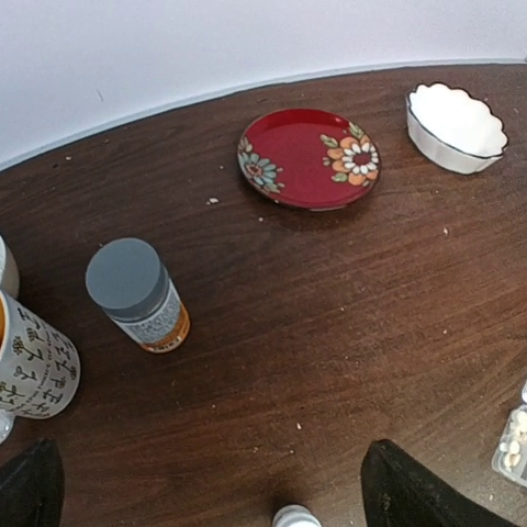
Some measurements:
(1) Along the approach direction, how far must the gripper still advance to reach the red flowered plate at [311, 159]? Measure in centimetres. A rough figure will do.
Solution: about 34 cm
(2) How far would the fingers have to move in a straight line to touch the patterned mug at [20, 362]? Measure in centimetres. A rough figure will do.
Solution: about 18 cm
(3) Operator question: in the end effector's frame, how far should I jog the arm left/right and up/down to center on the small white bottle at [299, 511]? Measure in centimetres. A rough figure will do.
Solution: 6 cm right and 17 cm down
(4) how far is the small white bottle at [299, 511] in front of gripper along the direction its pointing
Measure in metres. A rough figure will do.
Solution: about 0.08 m
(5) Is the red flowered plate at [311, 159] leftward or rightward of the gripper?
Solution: right
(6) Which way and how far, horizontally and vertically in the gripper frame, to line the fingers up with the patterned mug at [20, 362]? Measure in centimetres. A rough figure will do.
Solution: 13 cm left and 6 cm down
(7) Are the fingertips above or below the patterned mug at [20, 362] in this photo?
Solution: below
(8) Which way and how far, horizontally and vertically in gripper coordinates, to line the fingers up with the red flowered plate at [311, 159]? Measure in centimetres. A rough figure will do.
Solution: 11 cm right and 4 cm up
